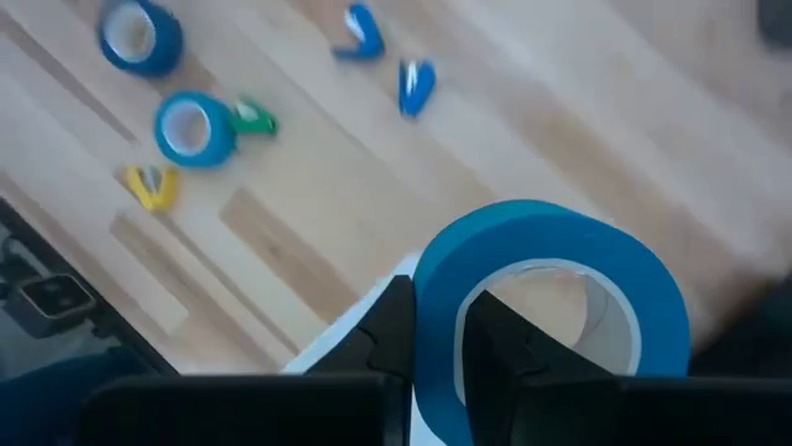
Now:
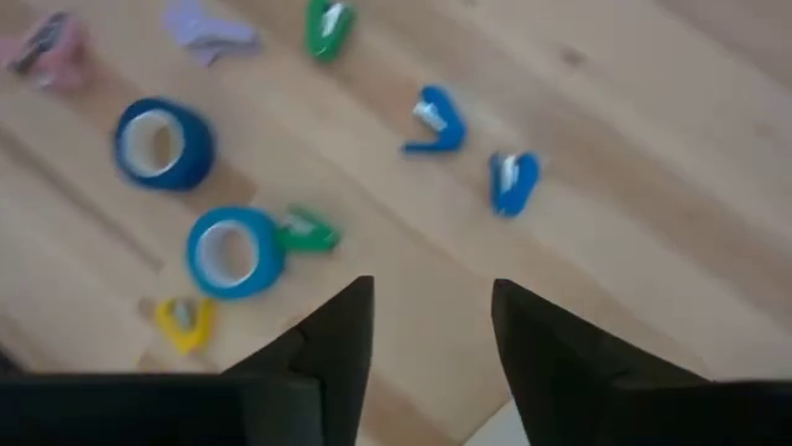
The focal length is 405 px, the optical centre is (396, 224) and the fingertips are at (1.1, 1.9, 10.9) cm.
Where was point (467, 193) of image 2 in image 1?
[382, 95]
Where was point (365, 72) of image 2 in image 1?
out of view
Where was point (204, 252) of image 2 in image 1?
[168, 125]
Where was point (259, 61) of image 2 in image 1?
out of view
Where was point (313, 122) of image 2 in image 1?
[262, 24]
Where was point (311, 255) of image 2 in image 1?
[255, 137]
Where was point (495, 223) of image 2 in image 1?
[400, 121]
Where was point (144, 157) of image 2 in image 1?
[123, 47]
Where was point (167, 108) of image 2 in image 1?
[143, 4]
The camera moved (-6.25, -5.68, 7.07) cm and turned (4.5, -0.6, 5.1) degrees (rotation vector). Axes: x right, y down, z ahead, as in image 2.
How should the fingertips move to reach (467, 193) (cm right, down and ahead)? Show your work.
In image 1: (382, 95)
Lens distortion: small
Corrected for the turn = (382, 95) rotated by (-4.5, 0.6, -5.1) degrees = (377, 131)
Parallax in x = 377 - 467 = -90 px
Pixels from centre = 377 - 396 = -19 px
Depth = (focal length · move right - pixels from centre · move ahead) / parallax = (405 · (-6.25) - (-19) · 7.07) / (-90) = (-2531.25 - (-134.33)) / (-90) = -2396.92 / (-90) = 26.6 cm
Right of the camera = (x - centre x) · depth / focal length = (467 - 396) · 26.6 / 405 = 4.7 cm
Down from the camera = (y - centre y) · depth / focal length = (193 - 224) · 26.6 / 405 = -2.0 cm
From the fingertips = (right, down, depth) - fingertips = (4.7, -2.0, 26.6) - (1.1, 1.9, 10.9) = (3.6, -3.9, 15.7) cm
Between the fingers? no
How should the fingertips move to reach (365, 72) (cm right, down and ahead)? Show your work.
In image 1: out of view, so can't triangulate
Depth by eye ≈ 26.9 cm
Right of the camera = (x - centre x) · depth / focal length = (365 - 396) · 26.9 / 405 = -2.1 cm
Down from the camera = (y - centre y) · depth / focal length = (72 - 224) · 26.9 / 405 = -10.1 cm
From the fingertips = (right, down, depth) - fingertips = (-2.1, -10.1, 26.9) - (1.1, 1.9, 10.9) = (-3.2, -12.0, 16.0) cm
Between the fingers? no
